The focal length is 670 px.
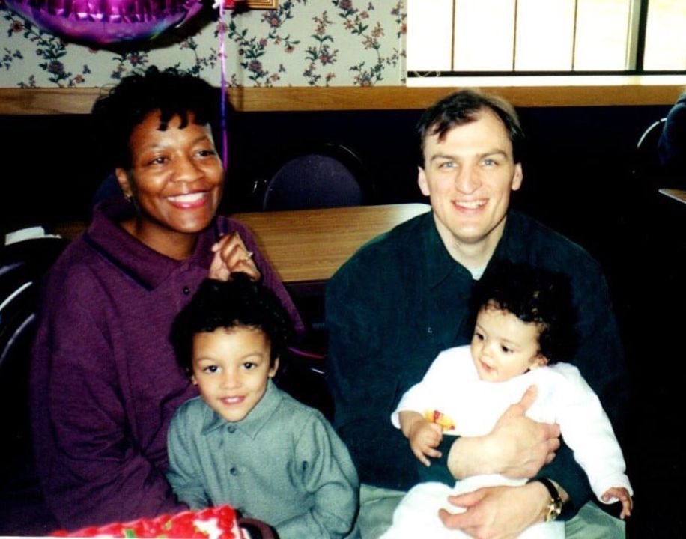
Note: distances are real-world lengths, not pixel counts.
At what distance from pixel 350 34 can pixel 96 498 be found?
10.5 feet

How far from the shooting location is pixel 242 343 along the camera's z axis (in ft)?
3.99

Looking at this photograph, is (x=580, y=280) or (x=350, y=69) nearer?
(x=580, y=280)

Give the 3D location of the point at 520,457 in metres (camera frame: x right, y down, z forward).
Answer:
(0.31, 0.33, 1.19)

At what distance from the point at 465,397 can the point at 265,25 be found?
9.67 ft

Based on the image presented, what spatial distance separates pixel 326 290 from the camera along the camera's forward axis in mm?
1413

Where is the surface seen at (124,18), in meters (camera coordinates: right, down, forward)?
(-0.42, -0.49, 1.30)

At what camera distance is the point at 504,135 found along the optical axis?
135cm

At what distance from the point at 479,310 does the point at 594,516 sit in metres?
0.47

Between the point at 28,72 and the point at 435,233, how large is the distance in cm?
290

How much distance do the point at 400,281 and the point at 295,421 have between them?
0.35 m

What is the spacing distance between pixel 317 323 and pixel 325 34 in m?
2.19

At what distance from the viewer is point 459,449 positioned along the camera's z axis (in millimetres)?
1199

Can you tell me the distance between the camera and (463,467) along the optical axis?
3.92 feet

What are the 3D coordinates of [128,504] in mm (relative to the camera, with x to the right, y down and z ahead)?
(-376, 412, 1178)

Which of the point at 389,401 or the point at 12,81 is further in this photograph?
the point at 12,81

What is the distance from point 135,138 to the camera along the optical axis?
4.23 feet

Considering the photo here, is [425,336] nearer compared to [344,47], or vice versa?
[425,336]

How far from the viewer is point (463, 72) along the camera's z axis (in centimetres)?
425

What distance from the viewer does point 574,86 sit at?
3992 mm

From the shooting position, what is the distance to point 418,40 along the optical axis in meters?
4.16
